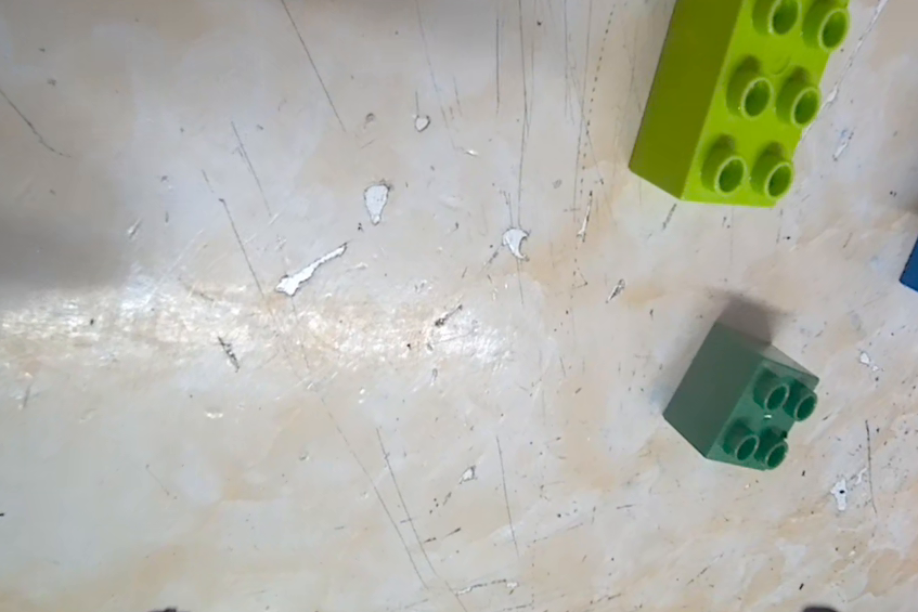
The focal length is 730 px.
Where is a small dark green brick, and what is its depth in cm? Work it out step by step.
Position in the image: (744, 394)
Edge pixels: (708, 458), (775, 350)
Size in the image = sqrt((775 - 708)^2 + (458 - 350)^2) = 127 px
Actual size: about 3.4 cm
Distance = focal length * actual size / size in the image = 730 * 3.4 / 127 = 19.5 cm
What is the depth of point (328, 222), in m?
0.141
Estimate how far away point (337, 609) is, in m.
0.184
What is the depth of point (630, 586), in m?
0.246
